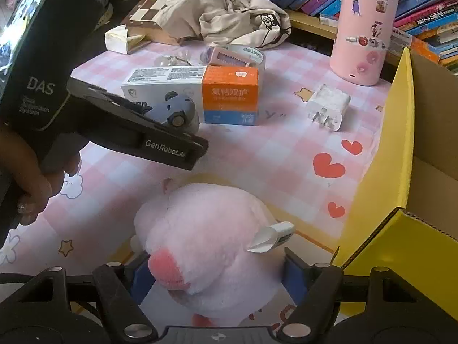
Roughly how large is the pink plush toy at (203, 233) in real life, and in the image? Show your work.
Physical size ≈ 7.1 cm
Edge pixels: (172, 191), (258, 308)
Size in the image = √((258 - 172)² + (308 - 191)²) = 145 px
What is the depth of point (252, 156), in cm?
26.5
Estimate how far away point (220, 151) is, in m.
0.270
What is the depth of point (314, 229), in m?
0.212
